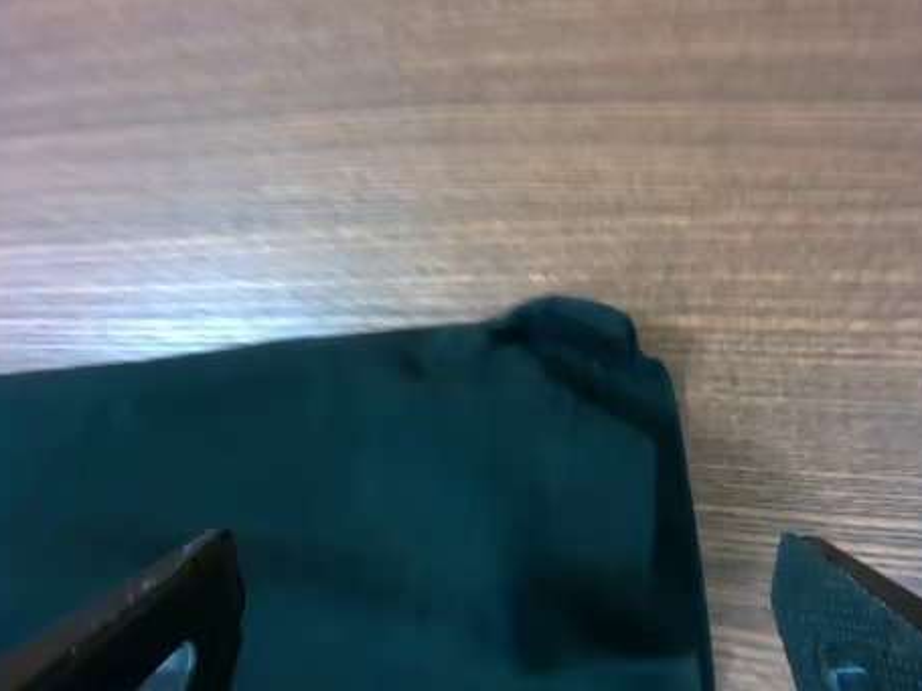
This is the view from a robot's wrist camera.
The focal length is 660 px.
What's the spacing between the jaw tips and the cloth at (436,469)?
About 74 mm from the cloth at (436,469).
